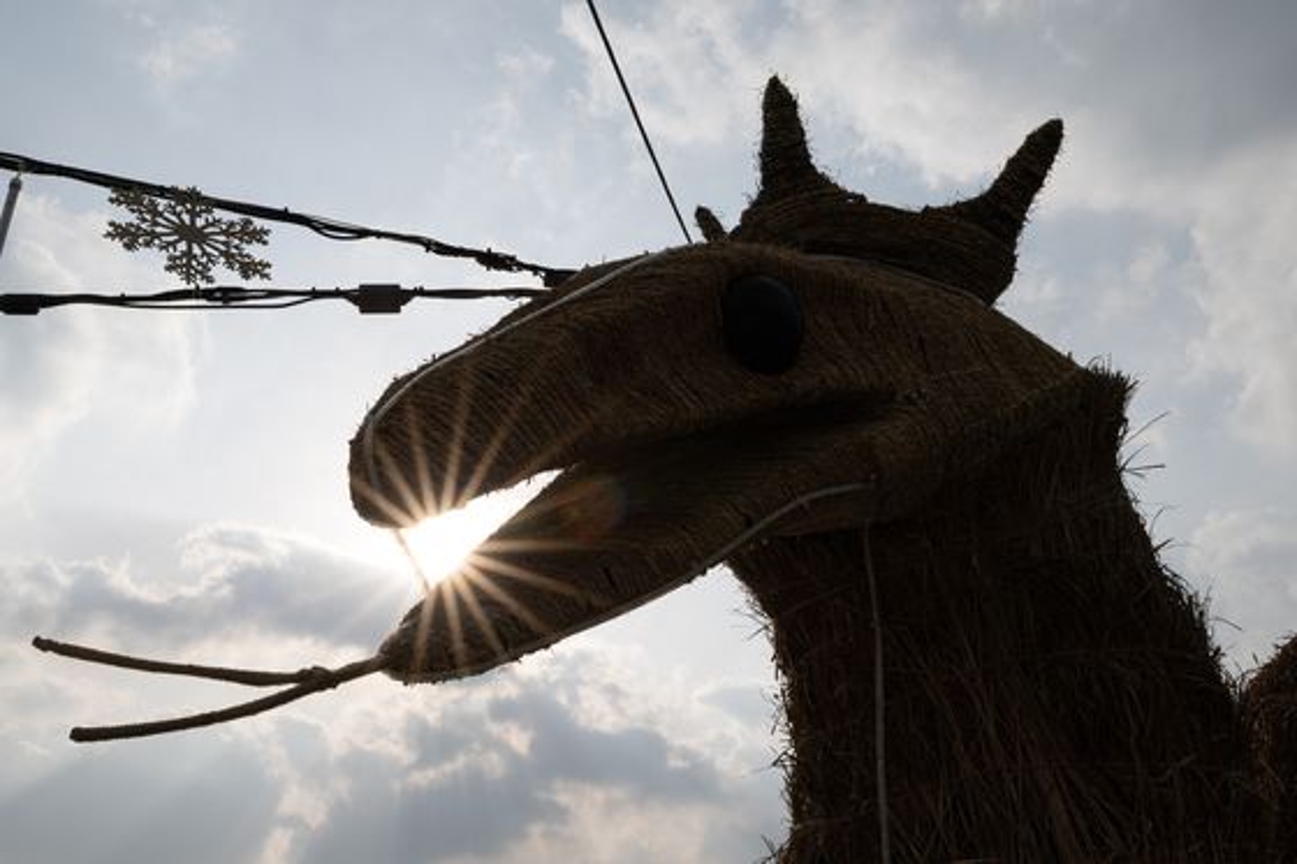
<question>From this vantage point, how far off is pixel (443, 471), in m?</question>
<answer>That's 3.16 meters.</answer>
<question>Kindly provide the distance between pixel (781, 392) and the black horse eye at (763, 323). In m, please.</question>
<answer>Around 0.18 meters.</answer>
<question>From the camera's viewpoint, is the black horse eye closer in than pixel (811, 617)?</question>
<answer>yes</answer>
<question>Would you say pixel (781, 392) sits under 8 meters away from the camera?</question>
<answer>yes</answer>
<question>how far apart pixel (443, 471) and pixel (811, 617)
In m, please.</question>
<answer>Roughly 1.55 meters.</answer>
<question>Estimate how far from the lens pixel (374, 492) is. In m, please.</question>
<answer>3.11 meters or so.</answer>
